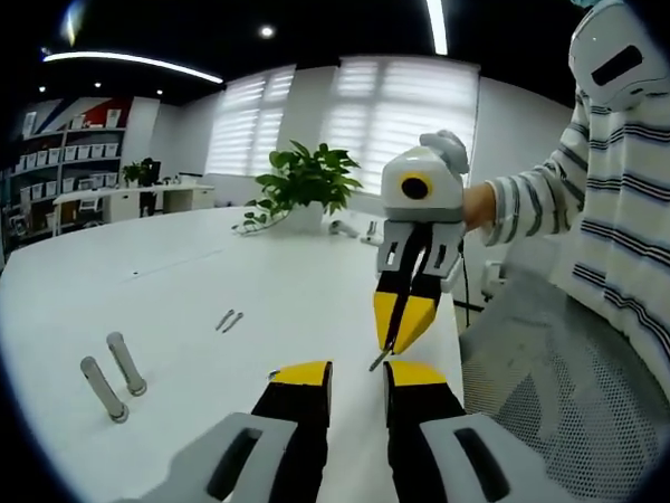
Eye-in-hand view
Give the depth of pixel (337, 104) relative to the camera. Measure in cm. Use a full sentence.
Looking through the camera, pixel (337, 104) is about 250.9 cm away.

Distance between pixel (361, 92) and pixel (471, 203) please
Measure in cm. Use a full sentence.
A string stretched from pixel (361, 92) to pixel (471, 203) would measure 282.6 cm.

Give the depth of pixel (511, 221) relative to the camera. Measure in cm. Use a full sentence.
Pixel (511, 221) is at a depth of 23.3 cm.

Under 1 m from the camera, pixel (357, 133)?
no

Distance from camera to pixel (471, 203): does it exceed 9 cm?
yes

